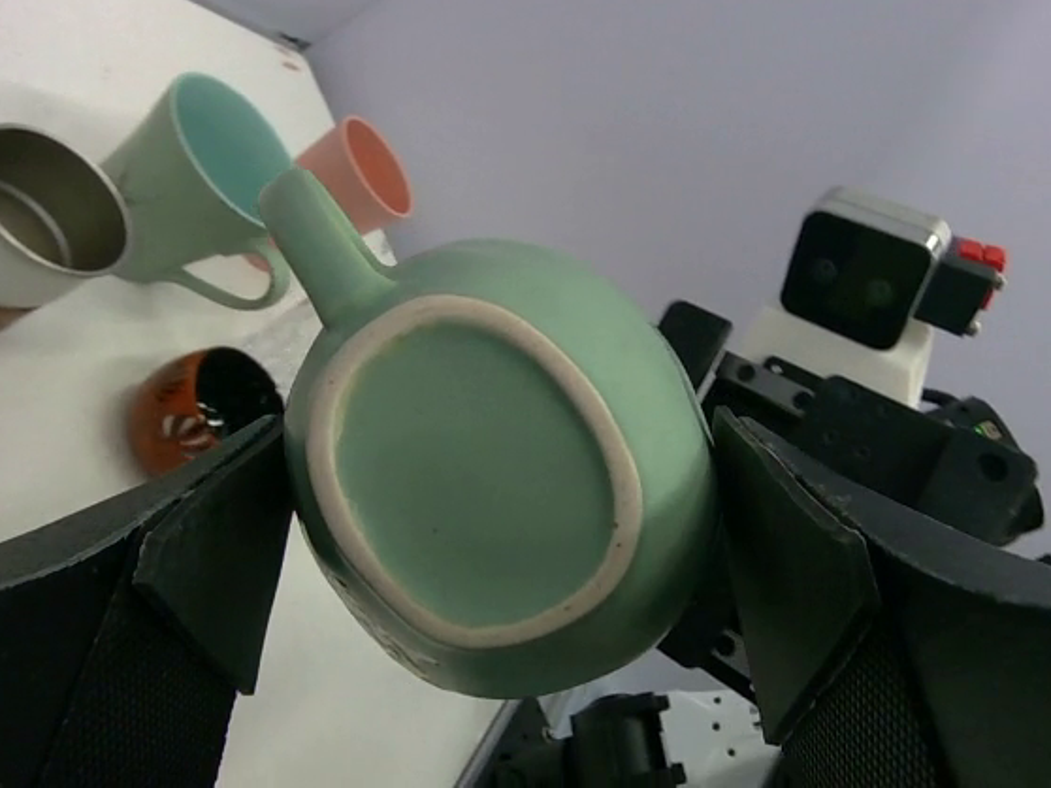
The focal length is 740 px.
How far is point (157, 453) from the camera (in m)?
0.399
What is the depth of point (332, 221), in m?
0.129
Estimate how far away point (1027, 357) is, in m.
0.719
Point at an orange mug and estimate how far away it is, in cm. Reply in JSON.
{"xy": [211, 393], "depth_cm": 41.6}
